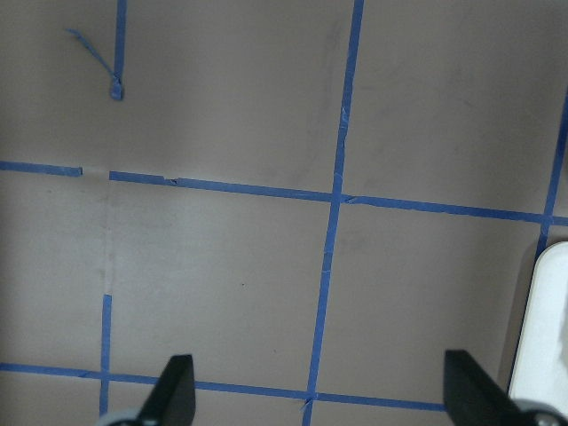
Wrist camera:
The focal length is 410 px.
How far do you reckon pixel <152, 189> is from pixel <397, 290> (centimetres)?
30.0 centimetres.
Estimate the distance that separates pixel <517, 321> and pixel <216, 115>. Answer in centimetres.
41.7 centimetres.
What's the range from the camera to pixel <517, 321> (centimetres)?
48.1 centimetres.
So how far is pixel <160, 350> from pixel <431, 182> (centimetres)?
36.7 centimetres.
